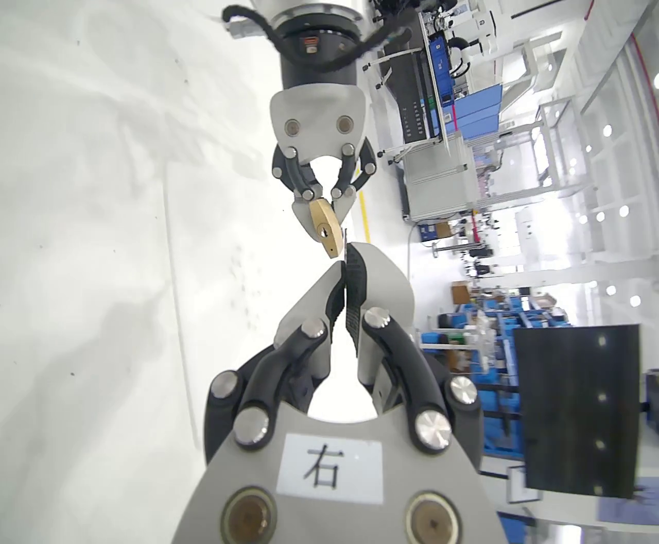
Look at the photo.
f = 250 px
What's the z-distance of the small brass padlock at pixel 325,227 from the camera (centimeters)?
I'd estimate 18.4cm.
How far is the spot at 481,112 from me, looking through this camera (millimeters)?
Looks like 3448mm.
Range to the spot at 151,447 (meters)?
I'd estimate 0.205m.
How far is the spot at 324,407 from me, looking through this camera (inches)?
About 15.9in.
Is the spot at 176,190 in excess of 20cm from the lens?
Yes
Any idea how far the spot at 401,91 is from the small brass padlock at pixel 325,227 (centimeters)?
About 326.3cm, straight-line.
